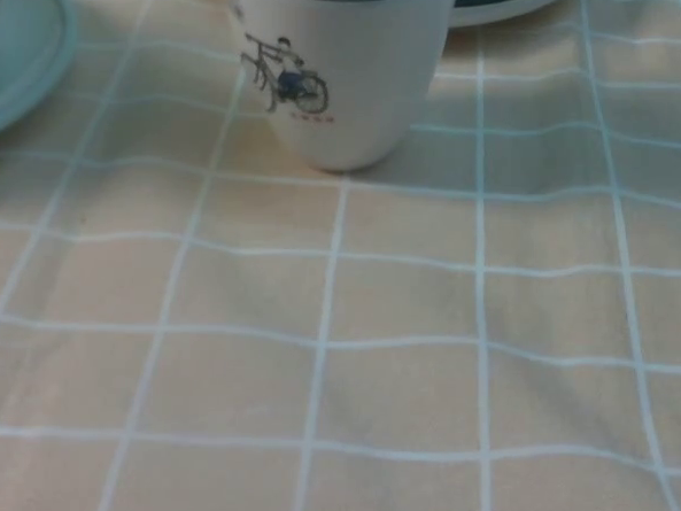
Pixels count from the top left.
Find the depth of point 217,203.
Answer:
About 36 cm.
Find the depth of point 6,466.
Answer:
About 28 cm.
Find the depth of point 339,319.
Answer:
About 32 cm.
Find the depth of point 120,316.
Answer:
About 32 cm.
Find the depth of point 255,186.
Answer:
About 37 cm.
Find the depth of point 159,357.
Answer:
About 31 cm.
